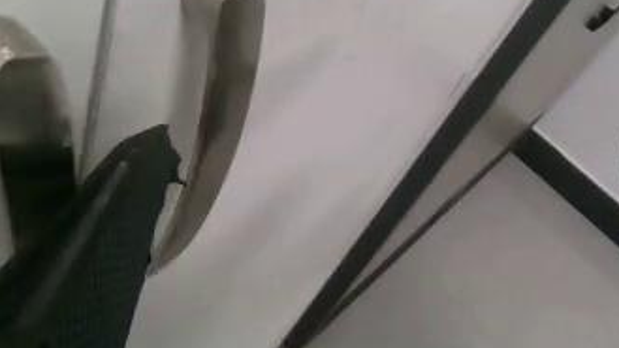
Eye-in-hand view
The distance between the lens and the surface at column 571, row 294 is one hundred one centimetres.
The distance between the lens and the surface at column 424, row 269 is ninety-two centimetres.
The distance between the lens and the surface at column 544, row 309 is ninety-six centimetres.
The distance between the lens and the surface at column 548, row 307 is ninety-seven centimetres.
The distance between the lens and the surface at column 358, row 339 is eighty-one centimetres.
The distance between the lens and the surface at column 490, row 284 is ninety-five centimetres.
